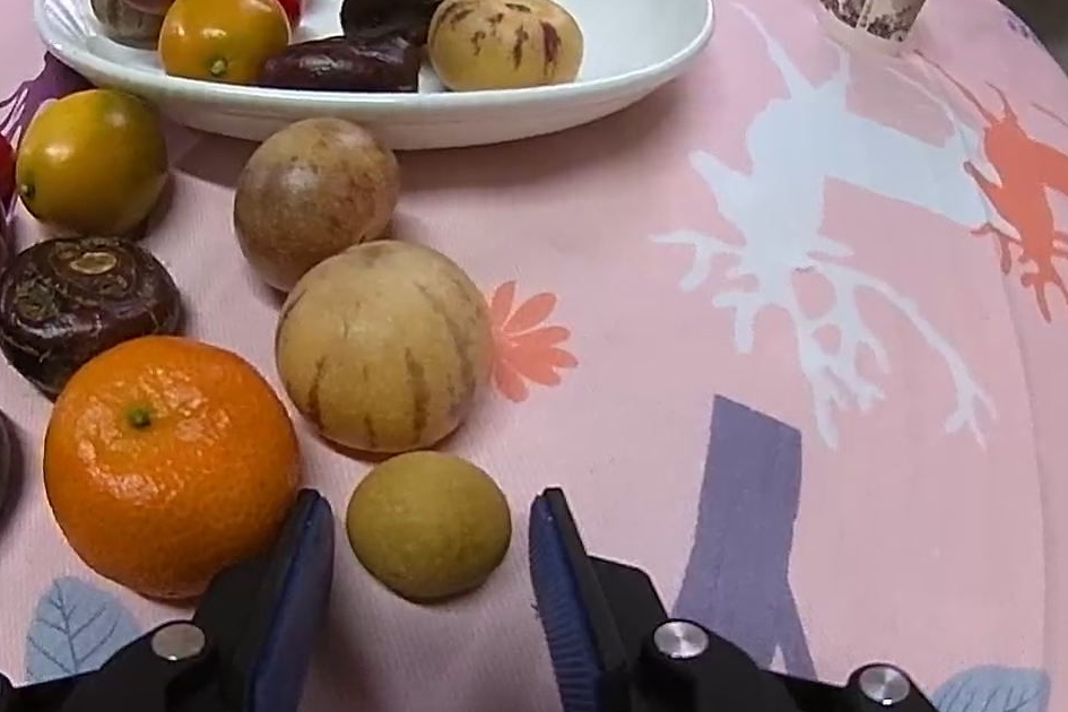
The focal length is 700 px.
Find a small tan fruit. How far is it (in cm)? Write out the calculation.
Pixel: (385, 328)
Edges: (276, 347), (491, 347)
Size in pixels = 491 − 276 = 215 px
Real size ≈ 3.9 cm
Distance from the camera = focal length × real size ÷ size in pixels = 700 × 3.9 ÷ 215 = 12.7 cm
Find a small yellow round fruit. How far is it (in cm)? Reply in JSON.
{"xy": [424, 522], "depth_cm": 10.9}
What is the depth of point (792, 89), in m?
0.244
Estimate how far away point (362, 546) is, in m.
0.116
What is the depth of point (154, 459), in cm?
9.7
